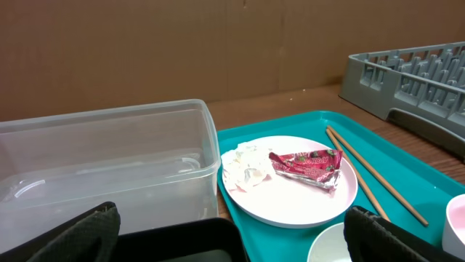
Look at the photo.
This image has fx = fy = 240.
- Assuming the fingertips can cover 170 millimeters in a straight line, is the small cup close enough for them to reach? Format: JSON
- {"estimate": false}
- Up or down in the image: which way must the red wrapper move to reach the small cup? Format: JSON
- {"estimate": "down"}
- Horizontally in the frame, is the red wrapper to the right or left of the hand? Format: JSON
- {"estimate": "right"}
